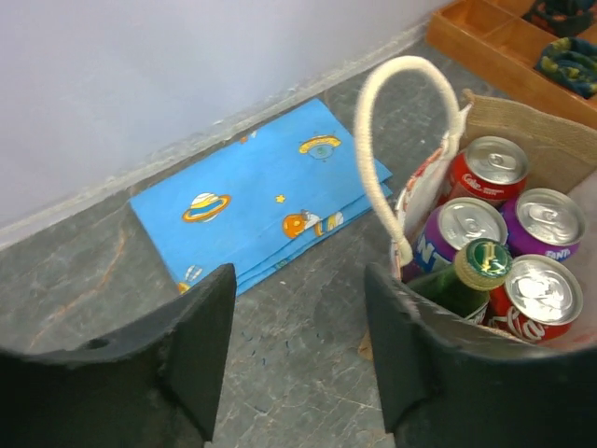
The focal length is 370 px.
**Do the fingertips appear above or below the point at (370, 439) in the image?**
Above

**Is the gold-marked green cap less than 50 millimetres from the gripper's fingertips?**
No

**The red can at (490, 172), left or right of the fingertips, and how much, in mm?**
right: 168

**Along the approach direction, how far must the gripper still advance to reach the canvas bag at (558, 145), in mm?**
167

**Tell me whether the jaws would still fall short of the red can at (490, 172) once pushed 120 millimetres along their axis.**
Yes

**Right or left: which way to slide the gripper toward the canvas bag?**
right

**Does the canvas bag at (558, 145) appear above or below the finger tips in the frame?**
Above

